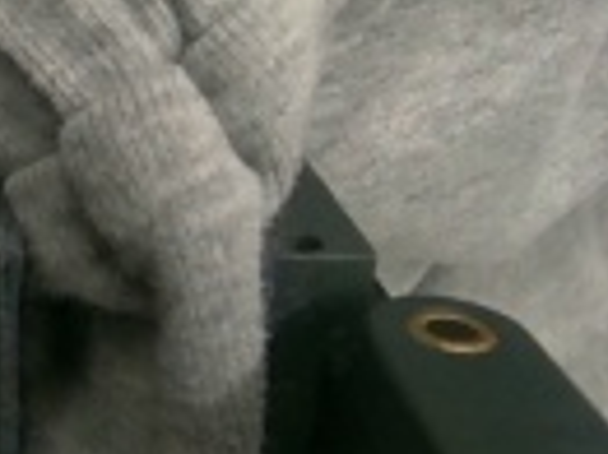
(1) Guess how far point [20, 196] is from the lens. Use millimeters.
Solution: 88 millimeters
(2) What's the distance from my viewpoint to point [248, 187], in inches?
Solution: 3.4 inches
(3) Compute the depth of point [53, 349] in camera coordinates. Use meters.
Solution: 0.094 meters
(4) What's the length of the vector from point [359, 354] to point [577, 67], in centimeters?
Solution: 8.2 centimeters
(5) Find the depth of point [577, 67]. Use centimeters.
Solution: 15.1 centimeters
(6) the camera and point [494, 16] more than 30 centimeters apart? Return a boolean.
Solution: false
